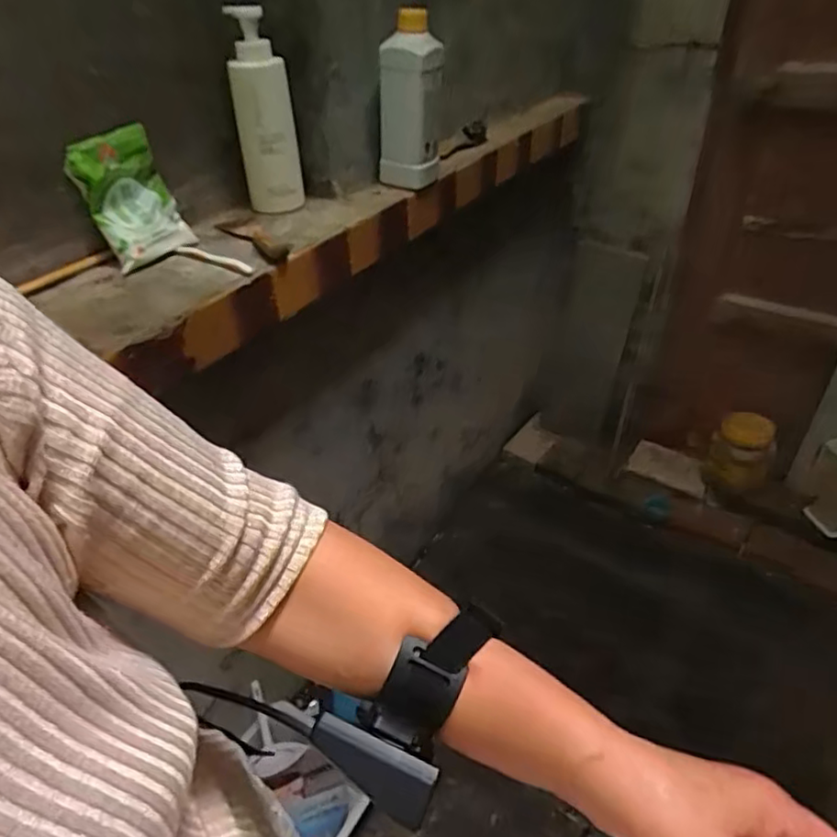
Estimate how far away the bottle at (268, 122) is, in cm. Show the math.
Opposite edges: (244, 5), (280, 214)
Real span ~ 30.3 cm
Span in the image = sqrt((280 - 244)**2 + (214 - 5)**2) = 212 px
Focal length ~ 620 px
Depth = focal length * real span / span in the image = 620 * 30.3 / 212 = 88.6 cm
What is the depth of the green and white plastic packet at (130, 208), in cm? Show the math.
Opposite edges: (96, 135), (158, 260)
Real span ~ 17.7 cm
Span in the image = sqrt((158 - 96)**2 + (260 - 135)**2) = 140 px
Depth = focal length * real span / span in the image = 620 * 17.7 / 140 = 78.4 cm
